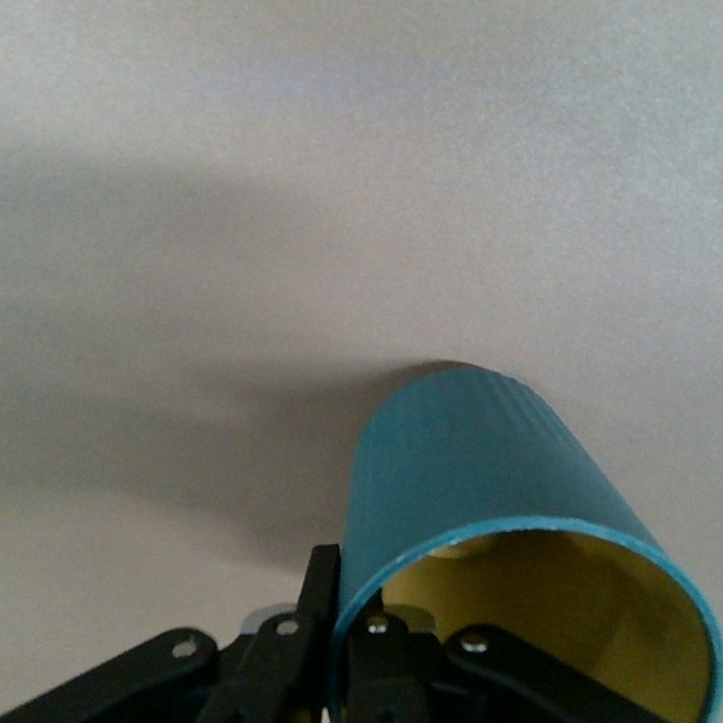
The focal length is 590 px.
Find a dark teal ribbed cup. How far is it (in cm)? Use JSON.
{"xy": [466, 458], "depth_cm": 13.3}
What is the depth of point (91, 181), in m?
0.184
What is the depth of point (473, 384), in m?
0.186
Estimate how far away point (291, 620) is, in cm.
11.8
